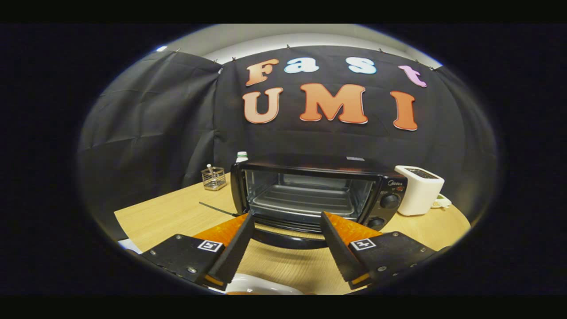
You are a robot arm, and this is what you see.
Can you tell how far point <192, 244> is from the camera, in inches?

2.5

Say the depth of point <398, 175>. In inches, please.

8.5

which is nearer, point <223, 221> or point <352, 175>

point <352, 175>

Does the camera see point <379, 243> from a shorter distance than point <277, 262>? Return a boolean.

True

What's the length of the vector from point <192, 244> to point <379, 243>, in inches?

5.1

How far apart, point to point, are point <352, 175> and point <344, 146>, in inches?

20.1

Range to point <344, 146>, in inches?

28.0

